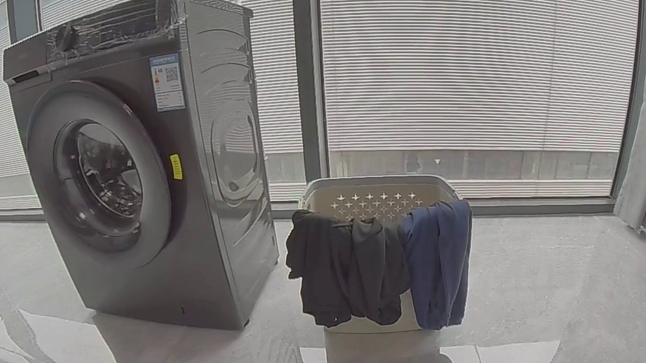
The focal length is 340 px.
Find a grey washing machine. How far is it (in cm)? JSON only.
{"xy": [133, 96], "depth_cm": 59.0}
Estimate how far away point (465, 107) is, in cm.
136.0
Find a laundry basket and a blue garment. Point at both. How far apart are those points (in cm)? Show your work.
Laundry basket: at (384, 197), depth ≈ 94.8 cm
Blue garment: at (436, 231), depth ≈ 69.0 cm
Difference across the image ≈ 12.3 cm
Depth difference = 94.8 - 69.0 = 25.8 cm
Straight-line distance = √(difference across the image² + depth difference²) = √(12.3² + 25.8²) = 28.6 cm
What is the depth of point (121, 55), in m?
0.550
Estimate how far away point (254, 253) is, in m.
0.952
